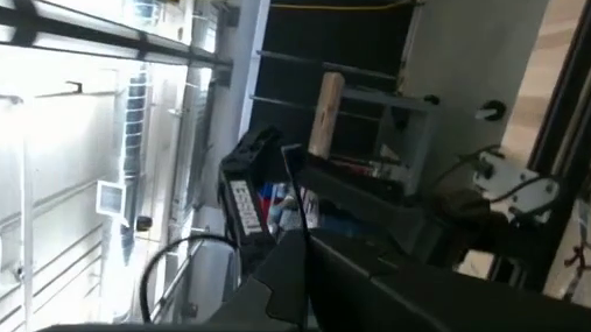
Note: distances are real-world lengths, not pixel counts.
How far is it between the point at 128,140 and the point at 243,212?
3568 mm

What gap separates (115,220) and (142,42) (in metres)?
2.034

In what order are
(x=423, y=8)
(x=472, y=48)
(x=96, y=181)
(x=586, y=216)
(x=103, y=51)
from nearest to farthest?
(x=586, y=216), (x=103, y=51), (x=472, y=48), (x=96, y=181), (x=423, y=8)

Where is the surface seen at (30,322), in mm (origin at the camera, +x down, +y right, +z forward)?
(1279, -2170, 2867)

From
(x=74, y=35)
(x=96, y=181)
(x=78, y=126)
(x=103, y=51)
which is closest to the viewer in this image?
(x=74, y=35)

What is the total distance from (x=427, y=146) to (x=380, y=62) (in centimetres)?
218.1

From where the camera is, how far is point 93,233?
381.4 cm

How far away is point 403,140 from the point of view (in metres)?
2.780

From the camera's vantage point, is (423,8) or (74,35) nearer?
(74,35)

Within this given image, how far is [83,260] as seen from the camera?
367.3 cm

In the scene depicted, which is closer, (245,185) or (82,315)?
(245,185)

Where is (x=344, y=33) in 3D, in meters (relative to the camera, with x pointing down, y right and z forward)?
(-1.494, 0.537, 4.348)

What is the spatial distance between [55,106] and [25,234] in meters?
1.051

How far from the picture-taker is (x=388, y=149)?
3.066 metres

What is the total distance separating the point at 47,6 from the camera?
1644mm

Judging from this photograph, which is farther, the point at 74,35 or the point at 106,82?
the point at 106,82

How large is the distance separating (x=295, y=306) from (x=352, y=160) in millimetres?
3409

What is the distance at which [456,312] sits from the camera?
48 mm

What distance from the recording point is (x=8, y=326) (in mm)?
2810

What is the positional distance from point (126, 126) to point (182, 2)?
164.0 cm

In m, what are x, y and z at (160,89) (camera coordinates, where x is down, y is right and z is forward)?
(-0.886, -1.567, 4.267)

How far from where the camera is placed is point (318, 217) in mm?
2410

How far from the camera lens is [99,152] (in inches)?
144.91
